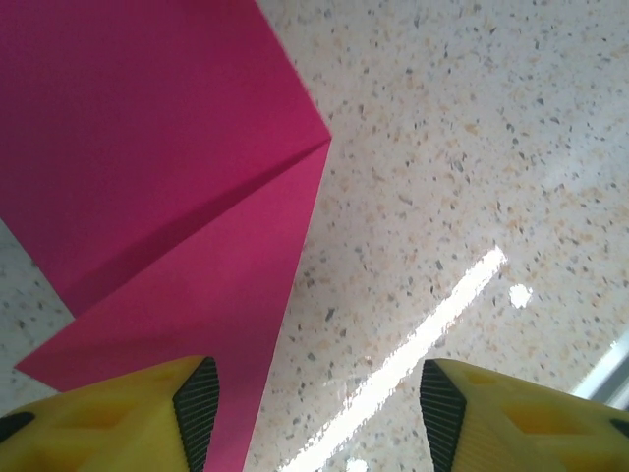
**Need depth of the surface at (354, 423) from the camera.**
15.1 centimeters.

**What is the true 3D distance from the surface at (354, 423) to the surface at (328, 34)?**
15.5 centimeters.

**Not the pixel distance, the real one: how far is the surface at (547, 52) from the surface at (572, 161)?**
4.8 centimeters.

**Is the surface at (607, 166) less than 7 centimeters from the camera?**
No.

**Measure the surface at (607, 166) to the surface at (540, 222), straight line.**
4.1 centimeters.

